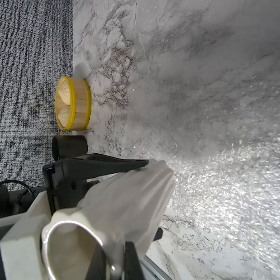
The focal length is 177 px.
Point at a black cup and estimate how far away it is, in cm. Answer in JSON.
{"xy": [69, 145], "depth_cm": 56.8}
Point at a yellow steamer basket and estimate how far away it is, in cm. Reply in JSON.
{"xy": [73, 107], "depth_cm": 53.5}
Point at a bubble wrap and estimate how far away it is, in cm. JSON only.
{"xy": [252, 178], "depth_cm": 22.4}
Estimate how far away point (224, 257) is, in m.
0.255
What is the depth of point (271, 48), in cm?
20.3
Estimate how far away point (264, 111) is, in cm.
21.1
